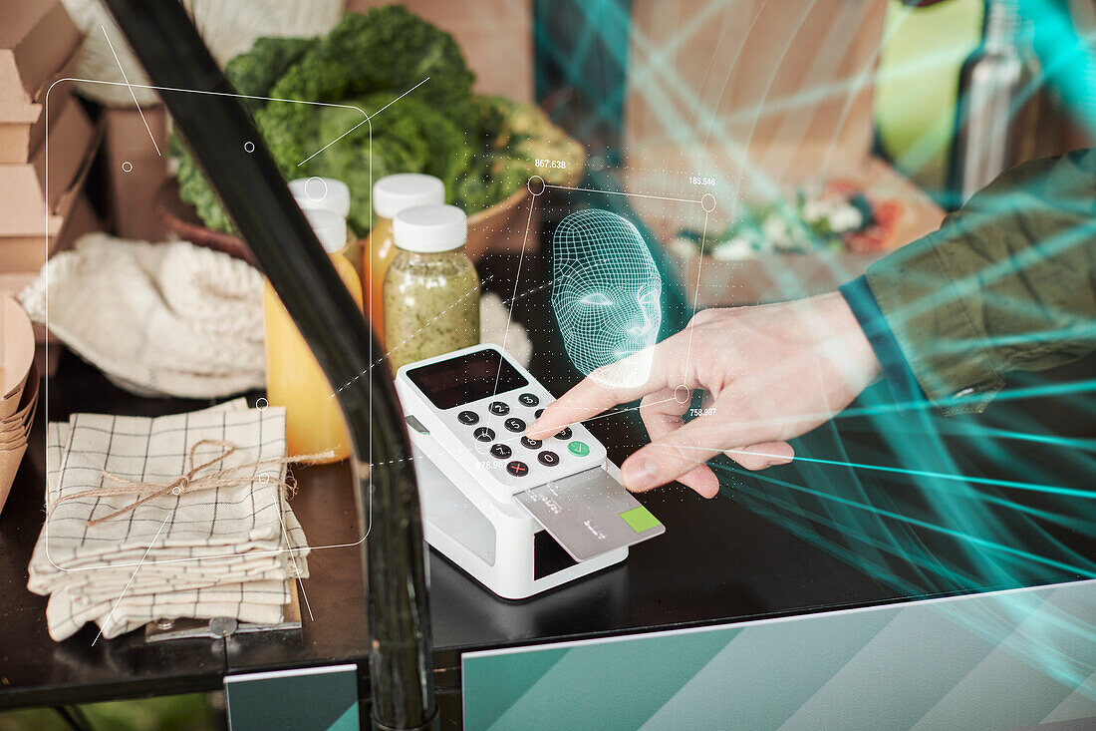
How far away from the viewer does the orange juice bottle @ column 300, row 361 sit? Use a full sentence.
From where the picture was taken, the orange juice bottle @ column 300, row 361 is about 87.6 centimeters away.

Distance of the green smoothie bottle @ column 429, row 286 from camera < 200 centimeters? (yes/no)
Yes

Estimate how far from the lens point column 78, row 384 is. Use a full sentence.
From the viewpoint of this photo, point column 78, row 384 is 97.6 centimeters away.

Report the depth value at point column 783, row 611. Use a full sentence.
Looking through the camera, point column 783, row 611 is about 78.8 centimeters away.

